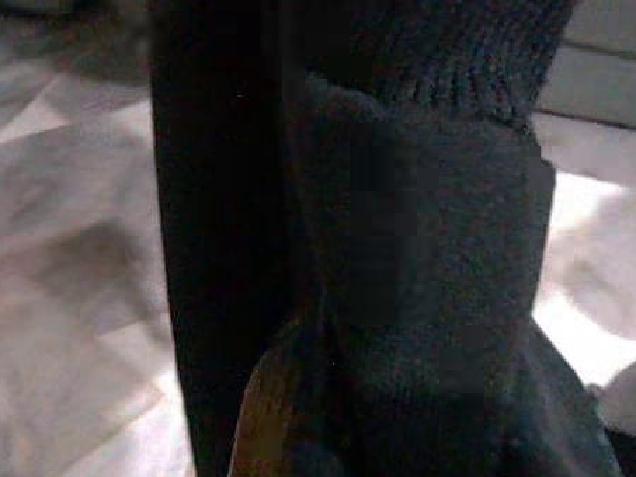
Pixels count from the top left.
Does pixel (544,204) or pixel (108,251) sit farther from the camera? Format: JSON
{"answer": "pixel (108,251)"}

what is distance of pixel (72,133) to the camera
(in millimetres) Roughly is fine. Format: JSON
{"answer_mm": 1036}

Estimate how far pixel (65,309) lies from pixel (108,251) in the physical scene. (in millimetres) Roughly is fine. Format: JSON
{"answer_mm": 105}

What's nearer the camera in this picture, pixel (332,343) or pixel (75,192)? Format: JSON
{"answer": "pixel (332,343)"}

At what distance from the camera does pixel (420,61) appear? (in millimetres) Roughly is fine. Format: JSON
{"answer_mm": 54}

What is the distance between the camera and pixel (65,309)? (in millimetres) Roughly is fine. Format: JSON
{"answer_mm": 868}

